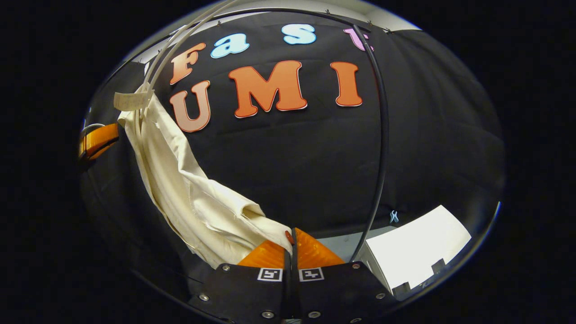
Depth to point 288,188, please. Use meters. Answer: 0.734
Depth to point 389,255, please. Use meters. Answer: 0.304
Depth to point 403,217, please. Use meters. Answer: 0.818
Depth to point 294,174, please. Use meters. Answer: 0.709
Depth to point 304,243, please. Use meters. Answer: 0.106
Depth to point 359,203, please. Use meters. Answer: 0.769
